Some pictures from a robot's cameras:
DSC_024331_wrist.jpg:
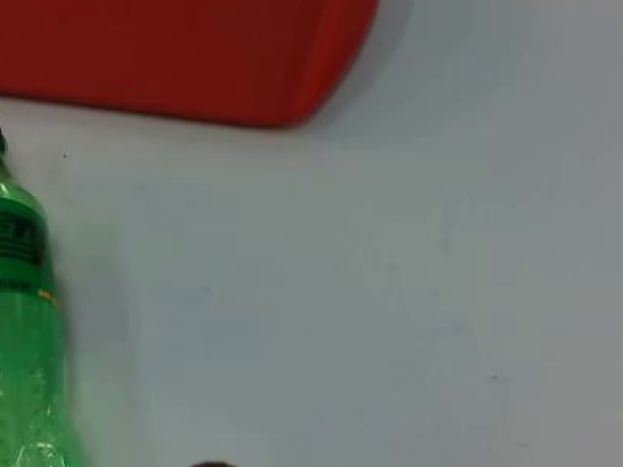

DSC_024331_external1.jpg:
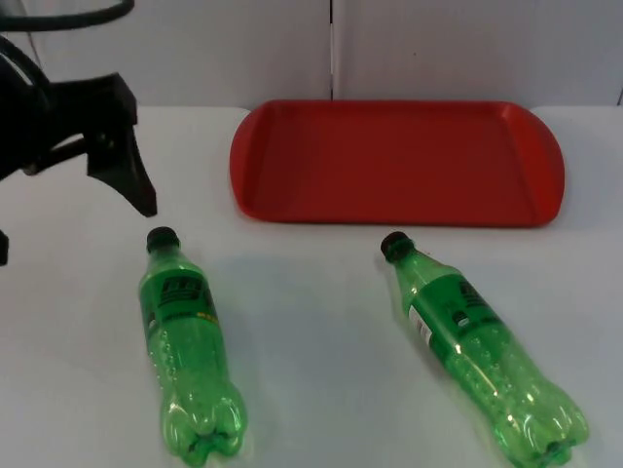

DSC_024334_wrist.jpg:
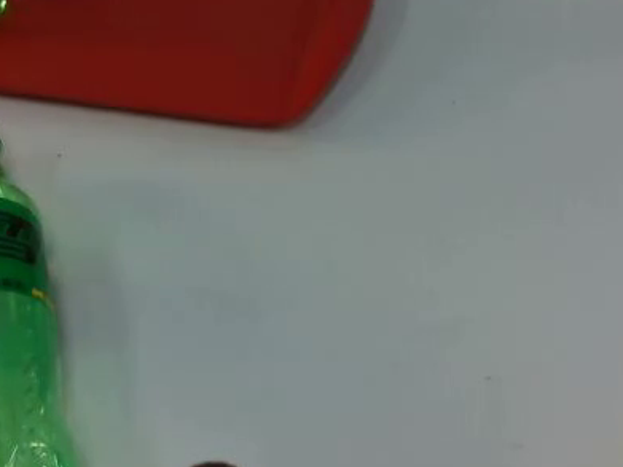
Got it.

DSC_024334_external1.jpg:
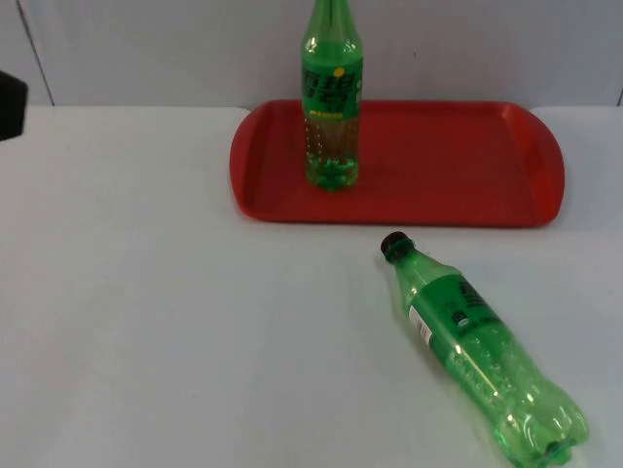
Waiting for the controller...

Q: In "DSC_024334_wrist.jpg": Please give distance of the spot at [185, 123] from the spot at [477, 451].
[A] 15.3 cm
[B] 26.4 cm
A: B
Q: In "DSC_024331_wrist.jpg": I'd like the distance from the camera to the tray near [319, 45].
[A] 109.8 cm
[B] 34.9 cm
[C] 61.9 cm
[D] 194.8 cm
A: C
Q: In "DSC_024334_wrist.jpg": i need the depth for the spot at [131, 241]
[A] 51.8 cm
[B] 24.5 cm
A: A
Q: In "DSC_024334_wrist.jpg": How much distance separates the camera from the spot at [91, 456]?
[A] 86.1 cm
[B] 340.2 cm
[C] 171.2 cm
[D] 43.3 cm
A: D
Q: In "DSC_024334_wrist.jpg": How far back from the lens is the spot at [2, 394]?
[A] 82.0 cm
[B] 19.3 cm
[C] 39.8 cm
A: C
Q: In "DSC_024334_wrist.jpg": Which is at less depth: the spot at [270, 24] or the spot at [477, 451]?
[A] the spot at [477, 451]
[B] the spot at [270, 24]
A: A
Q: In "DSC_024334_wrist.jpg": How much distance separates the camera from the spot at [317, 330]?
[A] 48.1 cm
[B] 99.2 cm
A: A
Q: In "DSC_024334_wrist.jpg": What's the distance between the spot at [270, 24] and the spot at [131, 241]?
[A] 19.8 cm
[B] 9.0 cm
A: A
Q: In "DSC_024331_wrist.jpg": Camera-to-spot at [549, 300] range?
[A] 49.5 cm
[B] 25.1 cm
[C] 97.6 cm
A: A
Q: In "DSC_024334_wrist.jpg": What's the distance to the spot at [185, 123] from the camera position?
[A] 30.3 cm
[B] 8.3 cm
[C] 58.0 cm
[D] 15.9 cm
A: C
